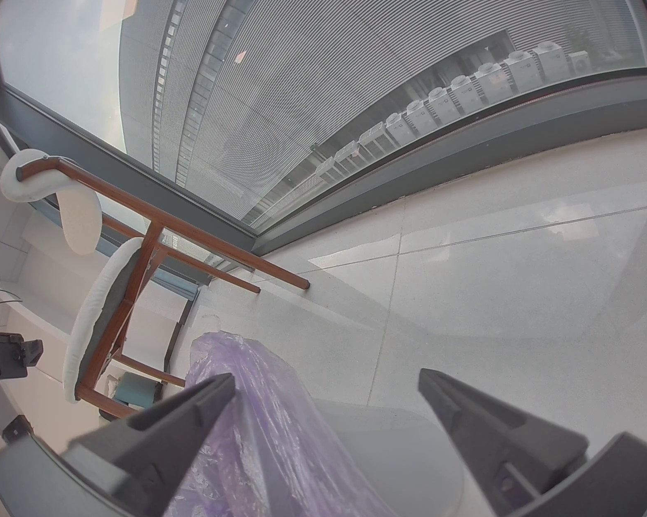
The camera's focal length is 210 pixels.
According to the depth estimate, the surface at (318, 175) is 0.564 meters from the camera.
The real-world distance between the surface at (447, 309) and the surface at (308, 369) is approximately 0.287 meters.
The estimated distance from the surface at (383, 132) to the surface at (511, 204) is 0.278 meters.
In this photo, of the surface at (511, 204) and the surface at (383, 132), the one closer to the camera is the surface at (511, 204).
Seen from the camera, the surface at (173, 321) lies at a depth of 2.499 meters.
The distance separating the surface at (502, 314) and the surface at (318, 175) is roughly 0.517 meters.
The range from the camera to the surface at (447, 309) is 0.250 meters.
